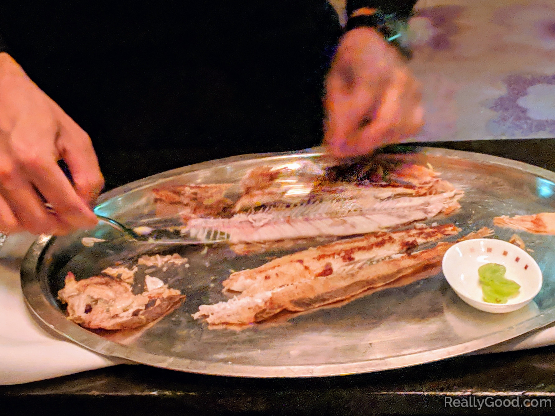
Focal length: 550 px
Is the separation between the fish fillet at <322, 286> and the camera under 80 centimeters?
Yes.

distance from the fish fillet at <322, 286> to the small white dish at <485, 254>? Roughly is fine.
Looks like 14 centimeters.

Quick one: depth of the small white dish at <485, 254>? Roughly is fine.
The depth is 47 centimeters.

